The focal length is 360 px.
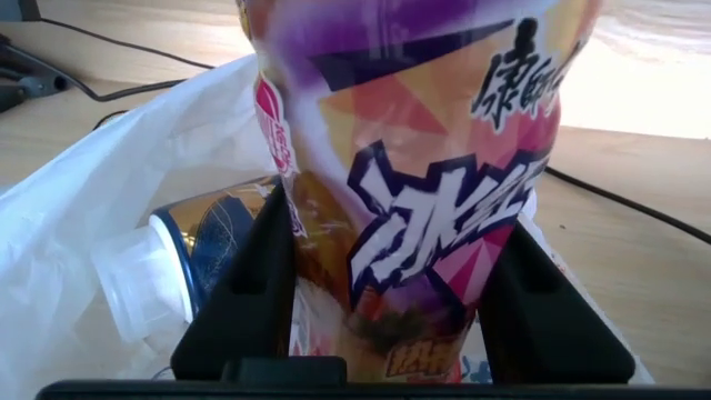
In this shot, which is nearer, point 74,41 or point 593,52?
point 593,52

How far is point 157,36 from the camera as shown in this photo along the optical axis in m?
0.422

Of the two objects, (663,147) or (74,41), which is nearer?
(663,147)

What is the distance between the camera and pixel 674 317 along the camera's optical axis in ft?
0.645

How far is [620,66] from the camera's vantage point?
34.3 cm

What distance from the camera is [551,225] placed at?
25.8cm

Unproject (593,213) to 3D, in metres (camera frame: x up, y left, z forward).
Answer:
(-0.009, -0.176, 0.268)

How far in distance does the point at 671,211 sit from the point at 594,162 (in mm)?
71

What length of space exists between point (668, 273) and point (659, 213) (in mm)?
64

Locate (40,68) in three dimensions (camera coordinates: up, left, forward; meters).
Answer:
(0.161, 0.378, 0.441)

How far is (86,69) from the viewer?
0.460 metres

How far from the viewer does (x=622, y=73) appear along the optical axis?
1.138 ft

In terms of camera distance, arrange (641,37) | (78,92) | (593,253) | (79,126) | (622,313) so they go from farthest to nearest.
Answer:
(78,92), (79,126), (641,37), (593,253), (622,313)

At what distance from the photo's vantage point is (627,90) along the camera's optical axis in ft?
1.162

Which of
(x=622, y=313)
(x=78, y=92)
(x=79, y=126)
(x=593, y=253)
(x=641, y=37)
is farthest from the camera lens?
(x=78, y=92)

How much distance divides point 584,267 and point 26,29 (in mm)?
634

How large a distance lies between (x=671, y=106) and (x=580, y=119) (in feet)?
0.254

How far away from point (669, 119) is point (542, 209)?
21.3 centimetres

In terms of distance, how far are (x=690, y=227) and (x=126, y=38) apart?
1.878 ft

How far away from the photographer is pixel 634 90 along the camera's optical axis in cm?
35.3

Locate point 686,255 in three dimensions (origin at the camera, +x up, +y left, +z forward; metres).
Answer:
(-0.034, -0.212, 0.234)

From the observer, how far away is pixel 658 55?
0.332 m
